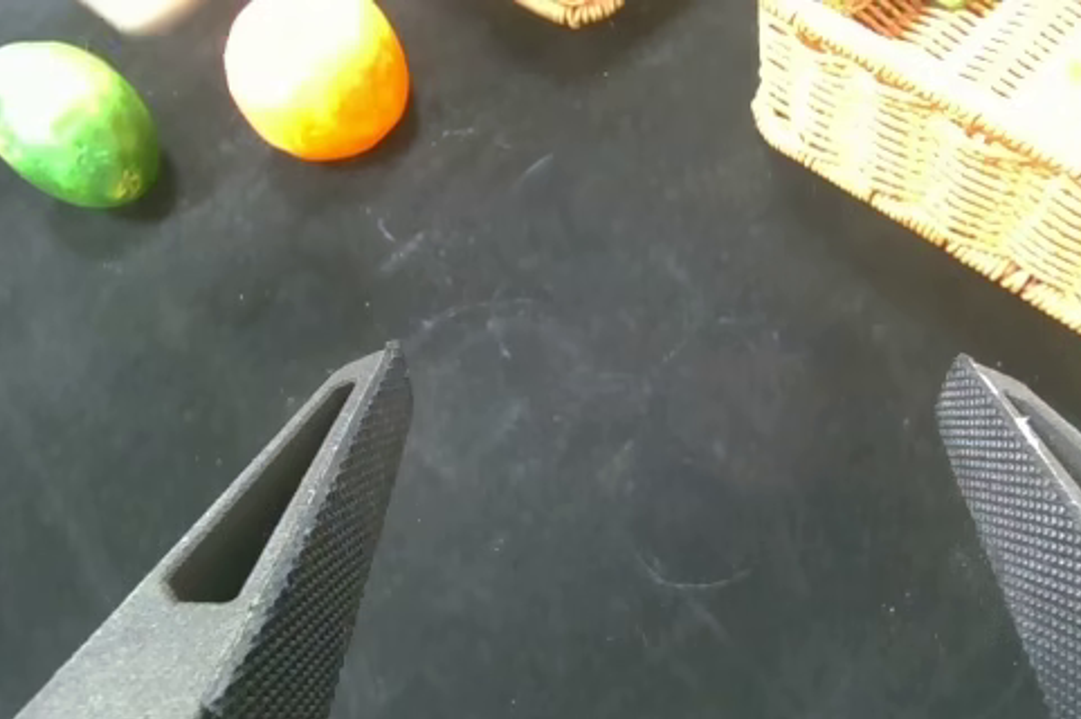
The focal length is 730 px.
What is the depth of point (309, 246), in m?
0.319
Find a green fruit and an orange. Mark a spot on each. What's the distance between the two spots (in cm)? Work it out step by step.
Green fruit: pixel (64, 113), depth ≈ 30.8 cm
Orange: pixel (318, 75), depth ≈ 29.3 cm
Offset in the image plane ≈ 11.6 cm
Depth offset = 30.8 - 29.3 = 1.5 cm
Straight-line distance = sqrt(offset in the image plane^2 + depth offset^2) = sqrt(11.6^2 + 1.5^2) = 11.7 cm
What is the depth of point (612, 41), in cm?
32.6
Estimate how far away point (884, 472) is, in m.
0.238
